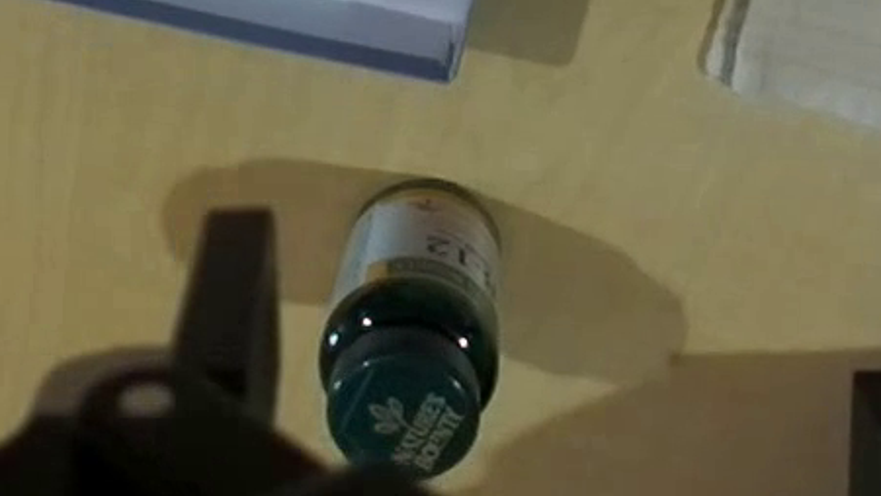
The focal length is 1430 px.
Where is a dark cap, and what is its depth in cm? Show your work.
Location: (399, 387)
Opposite edges: (326, 383), (477, 415)
Apparent span = sqrt((477 - 326)**2 + (415 - 383)**2) = 154 px
Real span ~ 4.0 cm
Depth = focal length * real span / apparent span = 1430 * 4.0 / 154 = 37.1 cm
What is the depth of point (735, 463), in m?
0.49
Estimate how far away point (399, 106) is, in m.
0.46
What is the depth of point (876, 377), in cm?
47.2
